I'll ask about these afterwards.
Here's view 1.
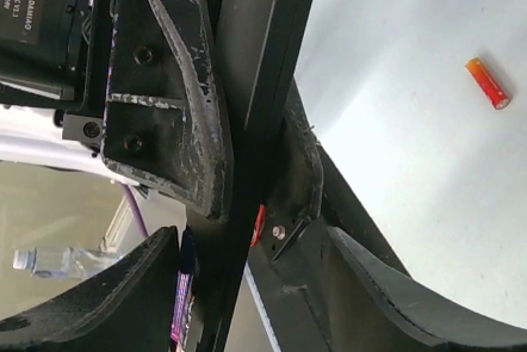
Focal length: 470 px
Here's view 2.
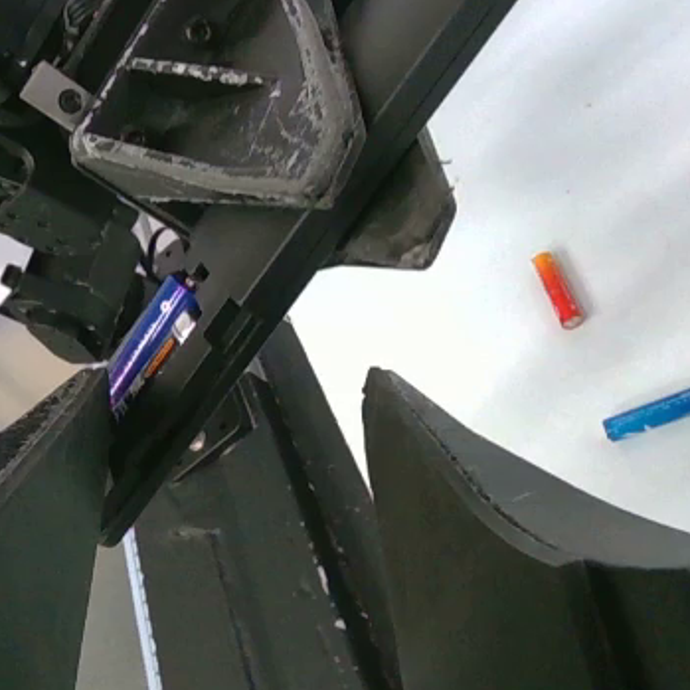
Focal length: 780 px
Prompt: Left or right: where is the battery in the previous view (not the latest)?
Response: Right

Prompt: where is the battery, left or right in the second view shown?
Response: Left

